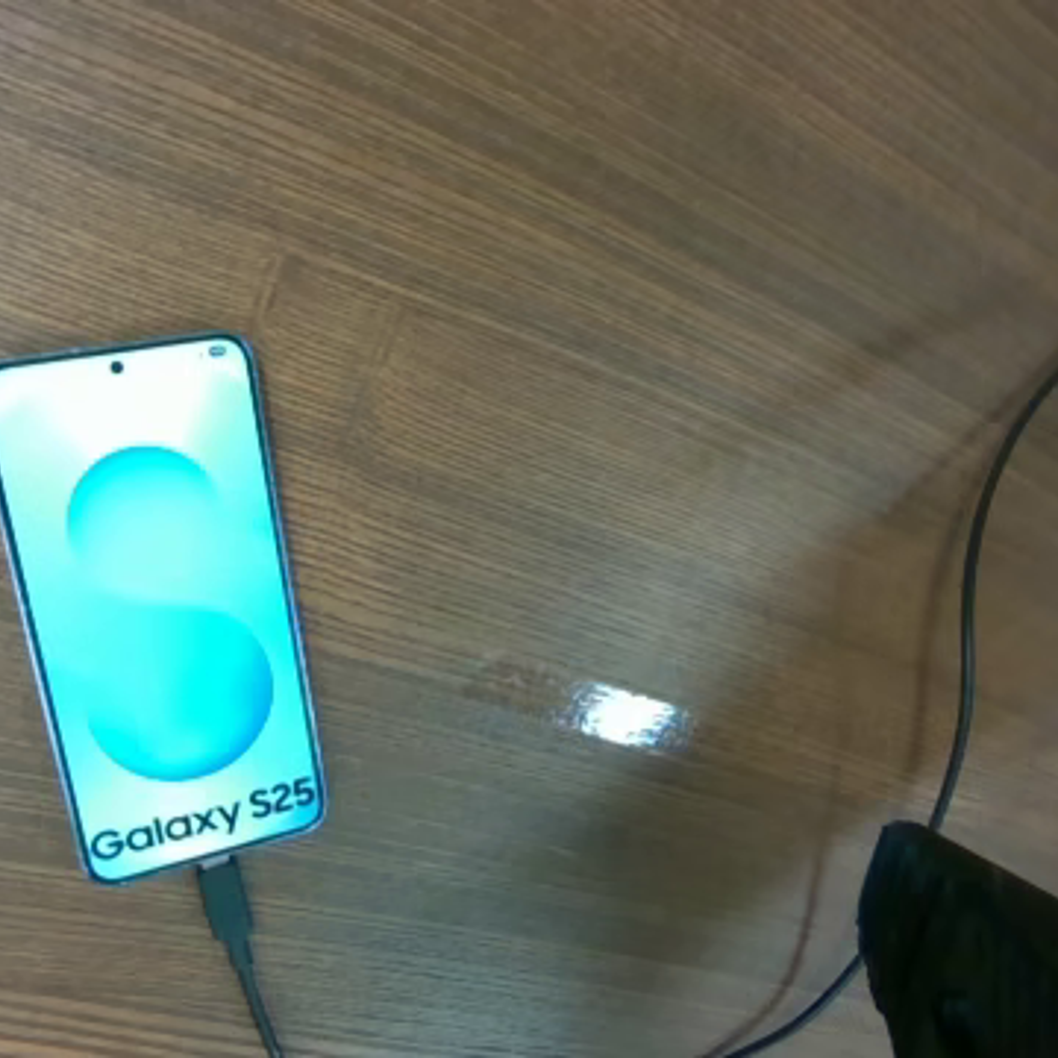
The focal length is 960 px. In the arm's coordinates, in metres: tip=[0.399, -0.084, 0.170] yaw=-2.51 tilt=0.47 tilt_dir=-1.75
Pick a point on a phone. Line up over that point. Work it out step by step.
Phone: pixel (127, 427)
Going straight down, the gripper lands at: (192, 567)
Offset right in the picture ≈ -0.016 m
Offset up in the picture ≈ 0.038 m
Picture right, in the arm's axes = (cos(yaw), sin(yaw)) = (cos(-2.51), sin(-2.51)) = (-0.807, -0.590)
Picture up, in the arm's axes = (-sin(yaw), cos(yaw)) = (0.590, -0.807)
Move = offset right × picture right + offset up × picture up = -0.016 × (-0.807, -0.590) + 0.038 × (0.590, -0.807) = (0.035, -0.021) m
Target = tip + move = (0.399, -0.084) + (0.035, -0.021) = (0.434, -0.105) m
Length of the move = √(0.035² + (-0.021)²) = 0.041 m
Lined up before the move (within 0.02 m)? 0.041 ≥ 0.02, so no
